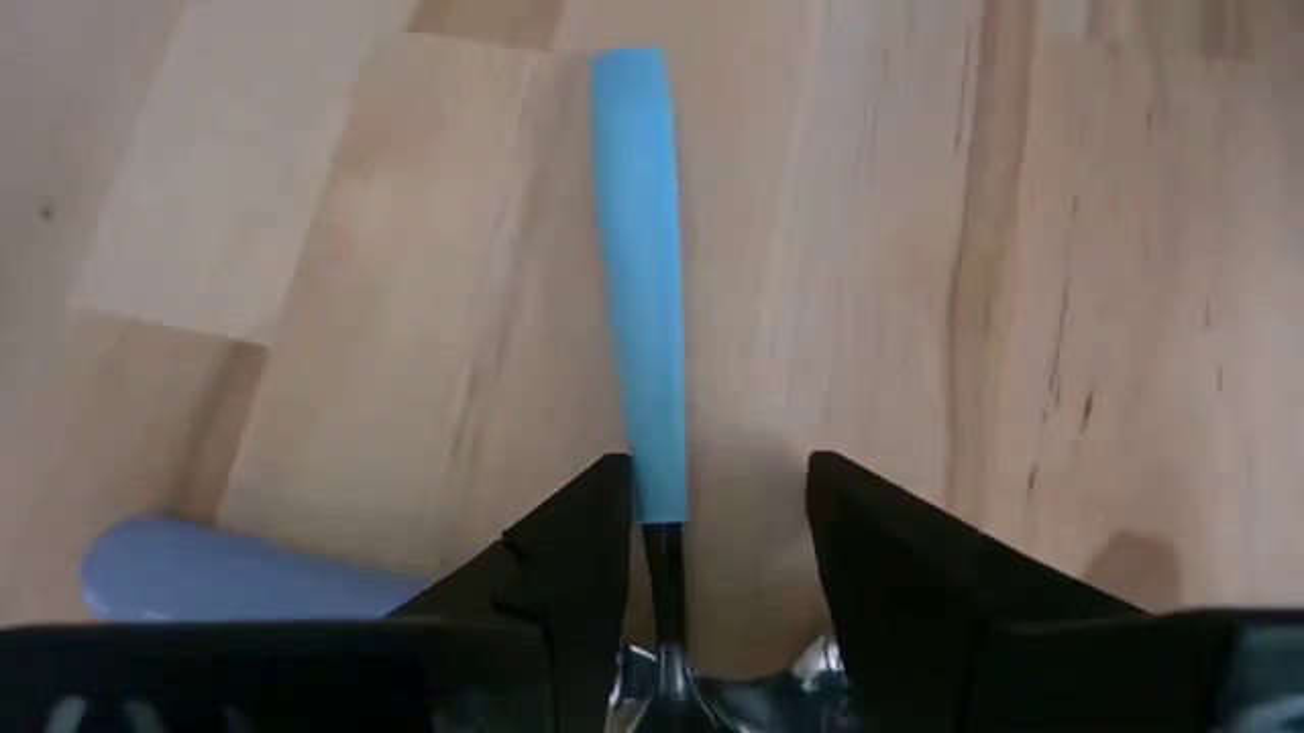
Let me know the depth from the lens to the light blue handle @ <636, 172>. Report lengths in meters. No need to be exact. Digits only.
0.11

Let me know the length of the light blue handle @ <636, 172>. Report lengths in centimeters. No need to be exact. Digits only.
8

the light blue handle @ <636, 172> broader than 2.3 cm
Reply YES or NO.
NO

